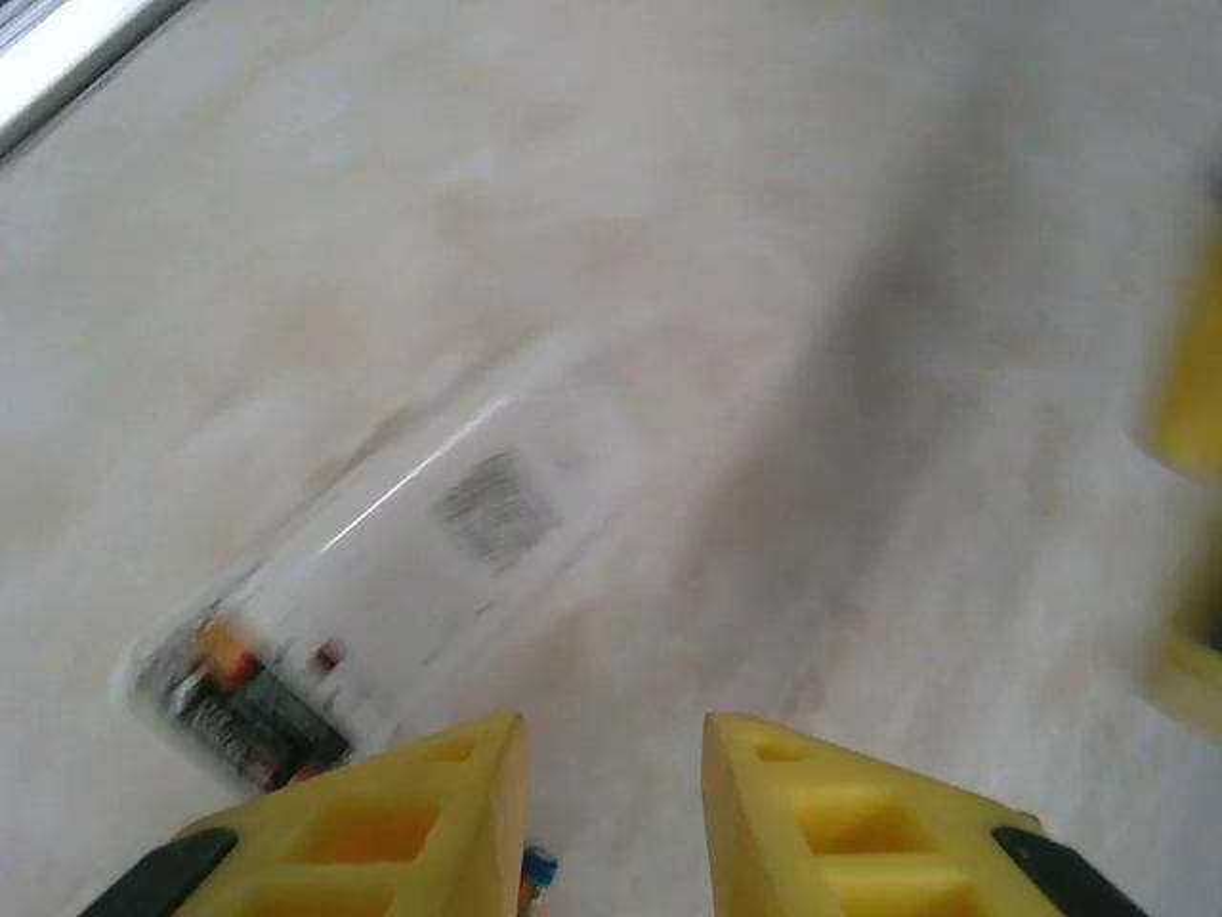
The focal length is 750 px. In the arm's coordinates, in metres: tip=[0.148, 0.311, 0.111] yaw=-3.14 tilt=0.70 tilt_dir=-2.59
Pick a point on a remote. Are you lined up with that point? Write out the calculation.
Remote: at (459, 535)
Where the gripper would land if it went straight down: (378, 594)
Error right in the image ≈ 0.019 m
Error up in the image ≈ 0.011 m
Image right, in the arm's axes = (cos(yaw), sin(yaw)) = (cos(-3.14), sin(-3.14)) = (-1.000, -0.002)
Image up, in the arm's axes = (-sin(yaw), cos(yaw)) = (0.002, -1.000)
Move = error right × image right + error up × image up = 0.019 × (-1.000, -0.002) + 0.011 × (0.002, -1.000) = (-0.019, -0.011) m
Goal = tip + move = (0.148, 0.311) + (-0.019, -0.011) = (0.129, 0.300) m
Distance to move = √((-0.019)² + (-0.011)²) = 0.022 m
Lined up (within 0.02 m)? 0.022 ≥ 0.02, so no
